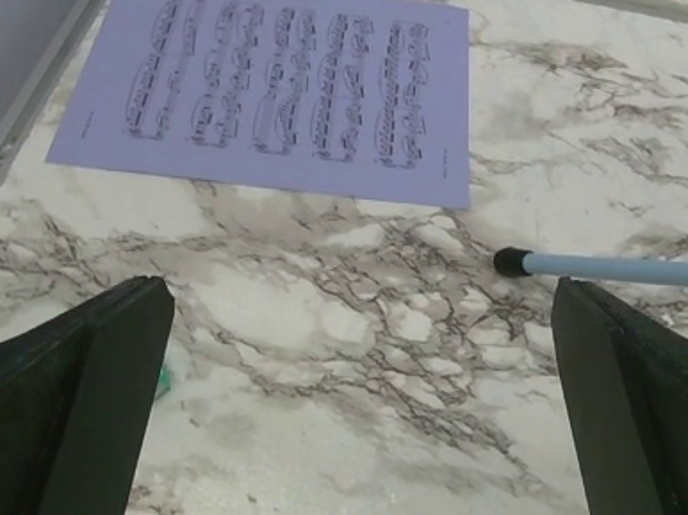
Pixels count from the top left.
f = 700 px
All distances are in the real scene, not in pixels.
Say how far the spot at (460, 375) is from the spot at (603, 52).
32.4cm
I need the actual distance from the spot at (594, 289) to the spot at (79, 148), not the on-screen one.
44.3cm
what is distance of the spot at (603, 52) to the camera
57.6cm
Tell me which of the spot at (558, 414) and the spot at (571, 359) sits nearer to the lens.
The spot at (571, 359)
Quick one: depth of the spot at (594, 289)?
13.0cm
